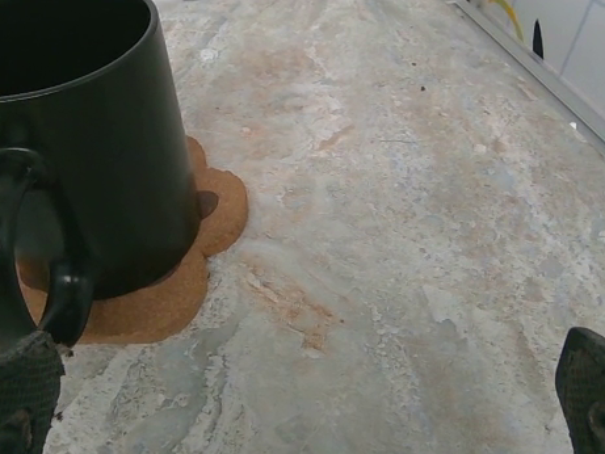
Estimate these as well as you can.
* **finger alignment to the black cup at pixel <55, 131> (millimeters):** left by 72, then up by 19
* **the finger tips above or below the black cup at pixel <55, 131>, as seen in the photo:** below
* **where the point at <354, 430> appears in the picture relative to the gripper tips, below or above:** below
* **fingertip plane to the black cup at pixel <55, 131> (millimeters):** 65
